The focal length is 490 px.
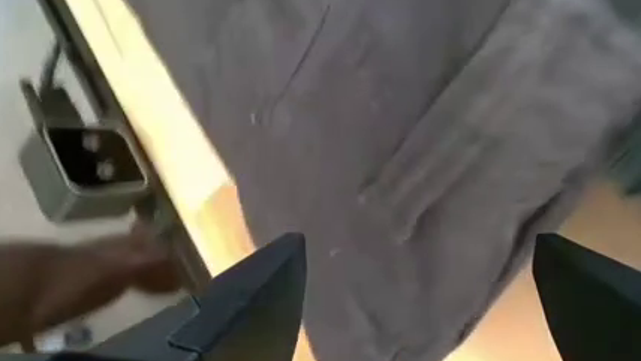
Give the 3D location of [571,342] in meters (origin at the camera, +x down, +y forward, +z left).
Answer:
(0.030, 0.085, -0.046)

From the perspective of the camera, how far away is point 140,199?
27.3cm

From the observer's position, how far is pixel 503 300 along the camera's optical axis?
184 mm

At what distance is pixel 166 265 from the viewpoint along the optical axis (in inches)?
10.90

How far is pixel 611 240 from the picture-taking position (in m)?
0.16

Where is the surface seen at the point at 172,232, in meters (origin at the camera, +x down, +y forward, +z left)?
(0.028, 0.275, 0.079)

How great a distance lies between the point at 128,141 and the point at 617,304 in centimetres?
26.5

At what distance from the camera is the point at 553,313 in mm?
91

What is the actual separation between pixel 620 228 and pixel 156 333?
16.0 cm

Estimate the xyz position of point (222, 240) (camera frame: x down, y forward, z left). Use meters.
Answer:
(0.031, 0.257, 0.049)

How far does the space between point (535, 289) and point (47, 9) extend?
34.1cm

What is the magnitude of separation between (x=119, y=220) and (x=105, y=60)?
3.95 inches

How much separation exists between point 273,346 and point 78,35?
0.985 feet

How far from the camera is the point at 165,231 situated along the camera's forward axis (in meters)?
0.28

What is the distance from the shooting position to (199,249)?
0.27 metres

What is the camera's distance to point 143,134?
0.29m

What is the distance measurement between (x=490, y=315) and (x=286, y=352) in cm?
12.3

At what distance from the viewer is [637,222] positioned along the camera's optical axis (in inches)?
6.22
